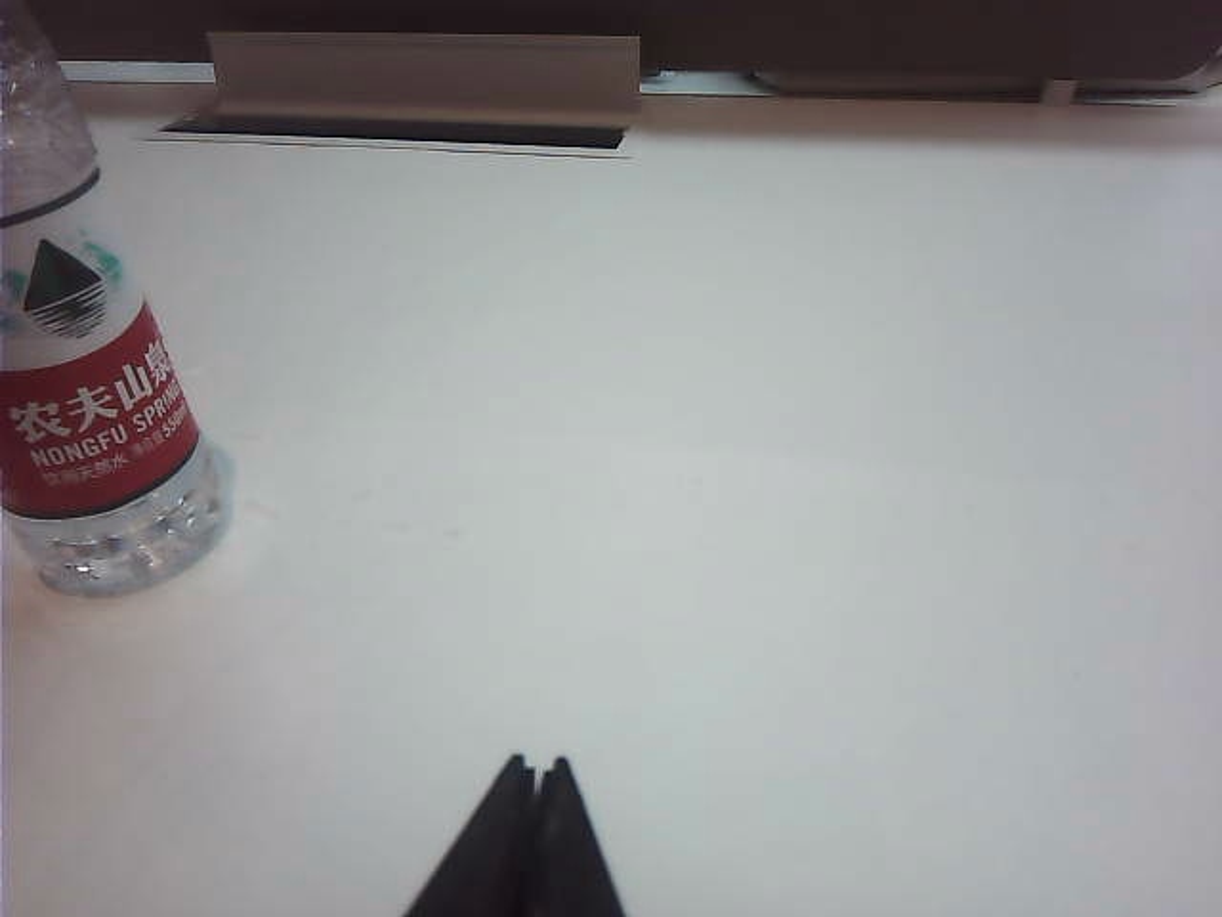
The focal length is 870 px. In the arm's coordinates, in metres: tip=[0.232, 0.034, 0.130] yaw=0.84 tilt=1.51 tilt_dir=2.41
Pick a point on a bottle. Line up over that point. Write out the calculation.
Bottle: at (88, 404)
Where the gripper would land: below the image
Error right in the image ≈ -0.149 m
Error up in the image ≈ 0.158 m
Image right, in the arm's axes = (cos(yaw), sin(yaw)) = (cos(0.84), sin(0.84)) = (0.667, 0.745)
Image up, in the arm's axes = (-sin(yaw), cos(yaw)) = (-0.745, 0.667)
Move = error right × image right + error up × image up = -0.149 × (0.667, 0.745) + 0.158 × (-0.745, 0.667) = (-0.217, -0.006) m
Goal = tip + move = (0.232, 0.034) + (-0.217, -0.006) = (0.015, 0.028) m
Length of the move = √((-0.217)² + (-0.006)²) = 0.217 m
Lined up to begin with (within 0.02 m)? 0.217 ≥ 0.02, so no
